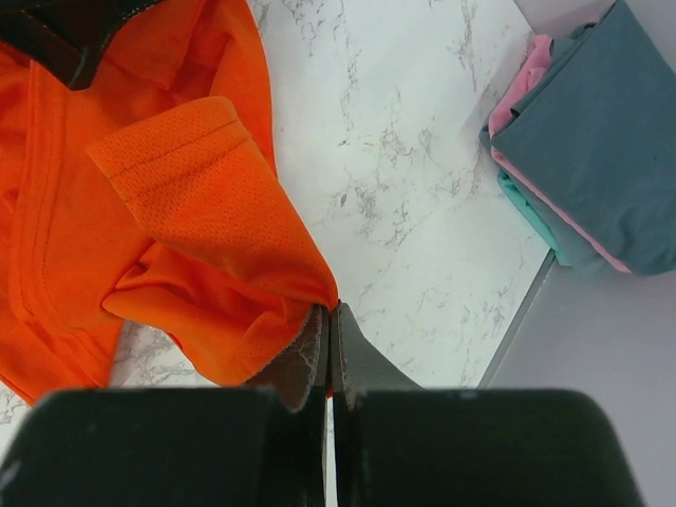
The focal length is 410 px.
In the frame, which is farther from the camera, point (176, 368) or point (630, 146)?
point (630, 146)

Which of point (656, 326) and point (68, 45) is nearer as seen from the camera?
point (68, 45)

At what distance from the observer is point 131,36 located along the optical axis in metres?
0.293

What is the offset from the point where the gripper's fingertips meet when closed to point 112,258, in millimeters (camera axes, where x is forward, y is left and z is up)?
(127, 149, 18)

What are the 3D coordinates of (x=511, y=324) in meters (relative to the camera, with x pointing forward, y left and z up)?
(0.525, -0.224, -0.090)

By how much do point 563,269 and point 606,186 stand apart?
0.213 m

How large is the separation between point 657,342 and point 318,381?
518 mm

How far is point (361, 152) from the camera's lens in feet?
1.356

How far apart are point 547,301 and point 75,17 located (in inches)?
23.68

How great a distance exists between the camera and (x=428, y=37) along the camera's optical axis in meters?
0.445

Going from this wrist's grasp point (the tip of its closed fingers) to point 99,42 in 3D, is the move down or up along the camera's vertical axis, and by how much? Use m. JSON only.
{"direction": "up", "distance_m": 0.140}

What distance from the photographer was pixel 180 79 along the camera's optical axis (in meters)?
0.311

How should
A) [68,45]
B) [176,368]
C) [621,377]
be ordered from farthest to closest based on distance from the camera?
[621,377], [176,368], [68,45]

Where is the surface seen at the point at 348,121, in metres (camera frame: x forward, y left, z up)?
(0.405, -0.012, 0.130)

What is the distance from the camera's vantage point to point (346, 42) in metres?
0.401

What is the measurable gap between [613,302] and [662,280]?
57mm

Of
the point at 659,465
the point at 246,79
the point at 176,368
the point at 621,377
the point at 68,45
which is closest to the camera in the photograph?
the point at 68,45

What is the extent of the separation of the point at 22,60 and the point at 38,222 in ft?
0.341

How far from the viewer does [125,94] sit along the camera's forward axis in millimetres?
294

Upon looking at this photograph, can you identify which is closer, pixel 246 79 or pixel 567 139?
pixel 246 79

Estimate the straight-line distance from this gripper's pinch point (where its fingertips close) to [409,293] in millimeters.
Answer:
309

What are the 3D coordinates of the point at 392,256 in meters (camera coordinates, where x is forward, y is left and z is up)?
(0.435, -0.059, -0.002)

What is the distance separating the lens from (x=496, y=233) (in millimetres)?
502

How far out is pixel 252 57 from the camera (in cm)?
30.4

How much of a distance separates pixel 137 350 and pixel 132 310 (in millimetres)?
93

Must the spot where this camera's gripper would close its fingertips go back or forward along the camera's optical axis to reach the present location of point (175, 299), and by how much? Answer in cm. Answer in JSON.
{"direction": "forward", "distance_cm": 9.5}

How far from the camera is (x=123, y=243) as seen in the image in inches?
11.01
